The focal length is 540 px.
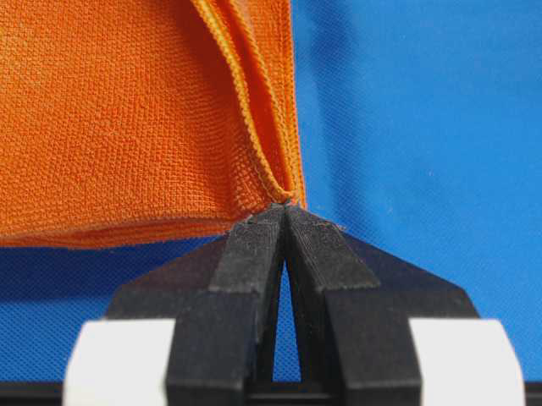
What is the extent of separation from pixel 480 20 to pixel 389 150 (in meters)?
0.07

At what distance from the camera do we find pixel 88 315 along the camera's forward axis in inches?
7.94

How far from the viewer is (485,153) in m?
0.22

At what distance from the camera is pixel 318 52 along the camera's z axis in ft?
0.75

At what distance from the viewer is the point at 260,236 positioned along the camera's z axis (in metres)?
0.11

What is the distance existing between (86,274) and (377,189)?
0.388 feet

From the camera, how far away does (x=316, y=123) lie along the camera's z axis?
222 millimetres

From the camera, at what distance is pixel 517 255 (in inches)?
8.38

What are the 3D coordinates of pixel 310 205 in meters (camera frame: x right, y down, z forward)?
(0.019, 0.003, 0.214)

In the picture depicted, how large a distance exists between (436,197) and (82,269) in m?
0.14

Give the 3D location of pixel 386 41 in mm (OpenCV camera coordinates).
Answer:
(54, -68, 231)

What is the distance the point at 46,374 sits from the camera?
0.20 meters

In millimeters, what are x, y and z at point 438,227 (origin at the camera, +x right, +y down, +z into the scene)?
(70, 11, 214)

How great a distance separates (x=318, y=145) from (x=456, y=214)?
2.44 inches

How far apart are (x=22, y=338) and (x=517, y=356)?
7.35 inches

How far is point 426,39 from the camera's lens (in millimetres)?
232

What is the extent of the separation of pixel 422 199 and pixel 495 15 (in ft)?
0.30

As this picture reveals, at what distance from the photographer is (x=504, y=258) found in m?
0.21
